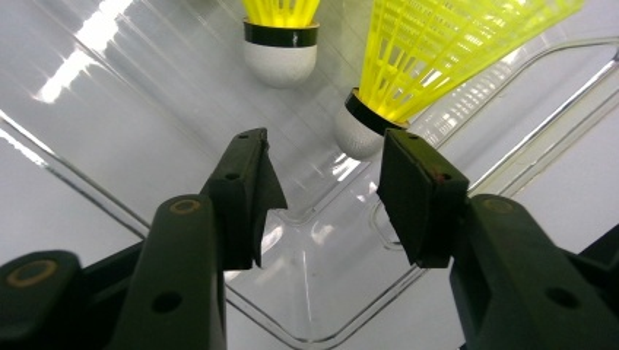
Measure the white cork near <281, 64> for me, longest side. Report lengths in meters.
0.023 meters
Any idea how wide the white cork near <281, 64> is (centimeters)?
1.4 centimeters
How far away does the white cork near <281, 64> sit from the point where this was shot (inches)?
4.2 inches
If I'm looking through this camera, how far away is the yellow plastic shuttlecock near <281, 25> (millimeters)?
101 millimeters
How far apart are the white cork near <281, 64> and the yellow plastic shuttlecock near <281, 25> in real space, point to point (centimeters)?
1.2 centimeters
